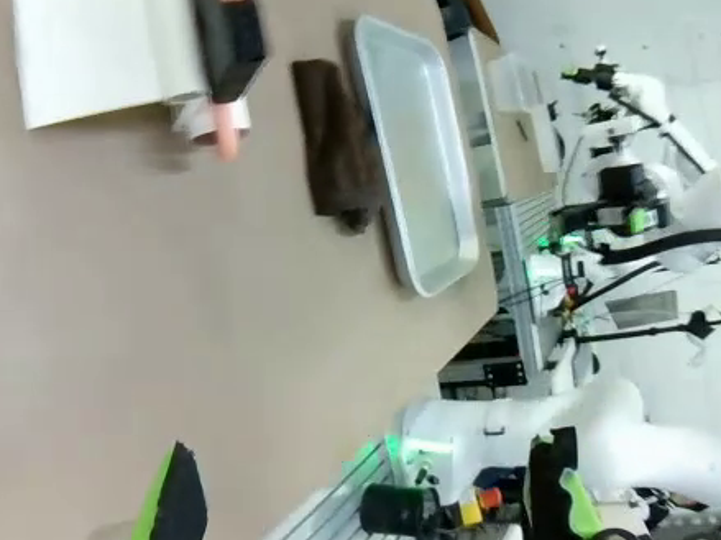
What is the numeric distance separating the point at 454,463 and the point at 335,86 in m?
0.658

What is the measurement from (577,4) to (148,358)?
157.86 inches

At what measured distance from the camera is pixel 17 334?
0.955ft

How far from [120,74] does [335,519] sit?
2.258ft

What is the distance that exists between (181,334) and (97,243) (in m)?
0.092

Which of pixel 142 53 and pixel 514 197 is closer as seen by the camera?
pixel 142 53

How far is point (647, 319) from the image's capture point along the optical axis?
268.2cm

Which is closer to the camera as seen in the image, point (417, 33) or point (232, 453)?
point (232, 453)

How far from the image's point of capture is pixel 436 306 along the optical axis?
830 mm

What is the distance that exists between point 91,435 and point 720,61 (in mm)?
4037

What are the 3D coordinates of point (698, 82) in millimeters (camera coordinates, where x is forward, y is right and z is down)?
(3274, 2186, -1175)

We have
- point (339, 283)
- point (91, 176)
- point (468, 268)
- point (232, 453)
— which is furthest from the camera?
point (468, 268)

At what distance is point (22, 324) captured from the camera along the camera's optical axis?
0.968 ft

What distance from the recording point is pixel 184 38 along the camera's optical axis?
31.7 cm

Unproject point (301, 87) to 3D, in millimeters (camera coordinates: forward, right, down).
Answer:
(581, -58, -184)

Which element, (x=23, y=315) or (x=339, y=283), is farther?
(x=339, y=283)

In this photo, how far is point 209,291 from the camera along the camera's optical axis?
1.435 feet

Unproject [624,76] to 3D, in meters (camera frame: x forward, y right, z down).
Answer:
(1.831, 0.911, -0.651)

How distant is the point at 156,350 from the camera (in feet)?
1.254

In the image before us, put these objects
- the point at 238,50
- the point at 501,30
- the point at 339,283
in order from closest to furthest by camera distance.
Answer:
the point at 238,50 < the point at 339,283 < the point at 501,30

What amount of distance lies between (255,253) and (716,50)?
3.847 meters

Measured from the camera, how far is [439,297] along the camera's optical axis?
0.842 meters

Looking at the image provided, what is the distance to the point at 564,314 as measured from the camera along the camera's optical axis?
2.485 meters
